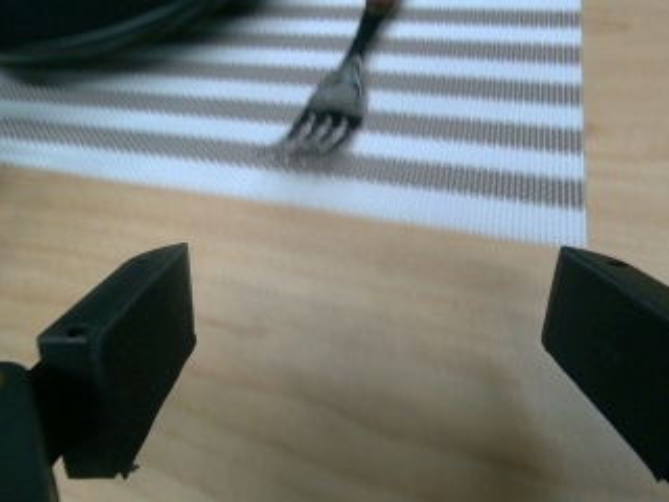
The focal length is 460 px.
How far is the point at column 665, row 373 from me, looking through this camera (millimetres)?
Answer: The point at column 665, row 373 is at a depth of 67 mm.
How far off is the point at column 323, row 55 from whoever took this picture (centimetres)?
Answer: The estimated depth of the point at column 323, row 55 from the camera is 19.5 cm.
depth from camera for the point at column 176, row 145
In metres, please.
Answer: In this image, the depth of the point at column 176, row 145 is roughly 0.178 m.
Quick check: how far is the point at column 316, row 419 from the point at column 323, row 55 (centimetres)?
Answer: The actual distance between the point at column 316, row 419 and the point at column 323, row 55 is close to 14.9 cm.
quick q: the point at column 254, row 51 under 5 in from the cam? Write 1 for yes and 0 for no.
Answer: 0
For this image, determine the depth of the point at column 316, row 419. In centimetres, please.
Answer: From the viewpoint of this photo, the point at column 316, row 419 is 11.8 cm away.
